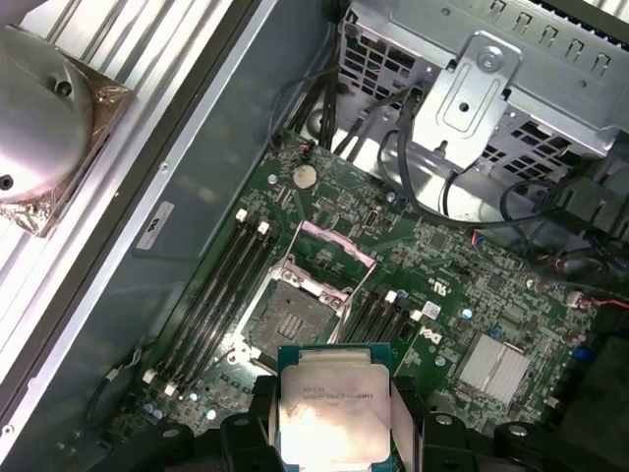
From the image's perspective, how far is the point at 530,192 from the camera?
341 mm

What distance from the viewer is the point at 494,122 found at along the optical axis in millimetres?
248

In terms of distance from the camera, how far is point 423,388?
0.315 meters

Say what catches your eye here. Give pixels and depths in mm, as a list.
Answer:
- circuit board (432, 246): 324 mm

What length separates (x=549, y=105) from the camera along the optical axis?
9.83 inches

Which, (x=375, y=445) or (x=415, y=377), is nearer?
(x=375, y=445)

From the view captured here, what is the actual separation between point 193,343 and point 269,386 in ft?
0.651

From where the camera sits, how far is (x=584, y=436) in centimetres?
26.8

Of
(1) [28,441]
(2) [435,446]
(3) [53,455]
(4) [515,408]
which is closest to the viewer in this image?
(2) [435,446]

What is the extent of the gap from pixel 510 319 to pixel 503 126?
154mm

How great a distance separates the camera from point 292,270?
31.5 cm

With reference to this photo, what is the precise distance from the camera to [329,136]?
342 mm

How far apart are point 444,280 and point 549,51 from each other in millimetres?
177

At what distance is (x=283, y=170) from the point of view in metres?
0.331

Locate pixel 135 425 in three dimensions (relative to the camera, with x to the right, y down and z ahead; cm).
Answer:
(-14.6, 15.2, 31.8)

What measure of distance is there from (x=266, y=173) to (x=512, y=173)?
0.692 ft

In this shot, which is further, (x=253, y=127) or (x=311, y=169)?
(x=311, y=169)

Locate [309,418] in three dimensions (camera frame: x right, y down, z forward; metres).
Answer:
(-0.001, 0.069, 0.150)
